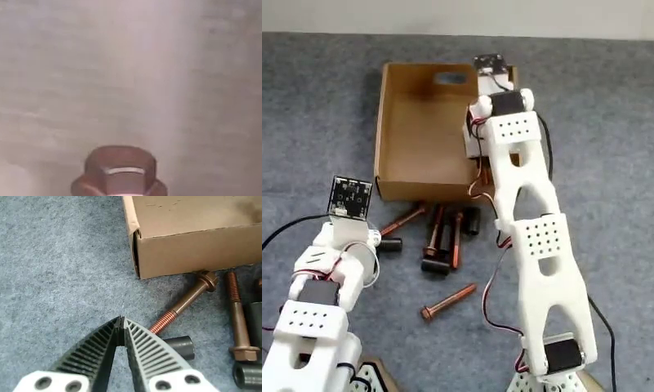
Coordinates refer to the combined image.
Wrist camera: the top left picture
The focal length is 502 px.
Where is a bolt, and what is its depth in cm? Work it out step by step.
Pixel: (119, 179)
Endpoints: (74, 180), (161, 180)
Span in the image = 161 − 74 = 87 px
Real span ≈ 2.0 cm
Depth = focal length × real span / span in the image = 502 × 2.0 / 87 = 11.5 cm
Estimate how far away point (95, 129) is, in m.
0.148
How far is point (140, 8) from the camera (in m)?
0.141
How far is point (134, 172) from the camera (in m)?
0.110
